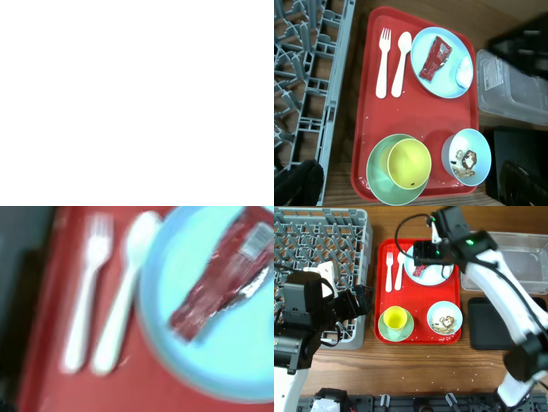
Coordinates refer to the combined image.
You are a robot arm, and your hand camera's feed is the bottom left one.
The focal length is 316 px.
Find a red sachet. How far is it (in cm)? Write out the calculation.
Pixel: (231, 270)
Endpoints: (209, 259), (253, 293)
Size in pixels = √((253 - 209)² + (293 - 259)²) = 56 px
Real size ≈ 4.7 cm
Distance from the camera = focal length × real size / size in pixels = 316 × 4.7 / 56 = 26.5 cm
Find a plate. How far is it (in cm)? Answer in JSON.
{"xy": [236, 348], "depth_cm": 26.8}
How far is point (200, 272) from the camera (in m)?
0.281
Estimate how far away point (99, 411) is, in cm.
29.8
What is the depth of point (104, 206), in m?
0.313
